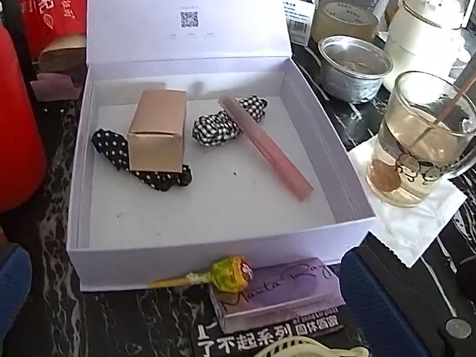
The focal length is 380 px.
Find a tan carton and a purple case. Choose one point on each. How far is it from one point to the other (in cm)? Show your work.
Tan carton: pixel (157, 129), depth ~ 30.9 cm
Purple case: pixel (278, 292), depth ~ 23.9 cm
Gap across the image ~ 13.9 cm
Depth gap = 30.9 - 23.9 = 7.0 cm
Total distance = sqrt(gap across the image**2 + depth gap**2) = sqrt(13.9**2 + 7.0**2) = 15.6 cm
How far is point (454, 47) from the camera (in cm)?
36.7
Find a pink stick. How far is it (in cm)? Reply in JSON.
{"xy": [274, 148], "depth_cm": 34.6}
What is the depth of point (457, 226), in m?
0.302
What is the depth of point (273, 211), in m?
0.322
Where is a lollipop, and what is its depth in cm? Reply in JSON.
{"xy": [229, 270], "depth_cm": 23.7}
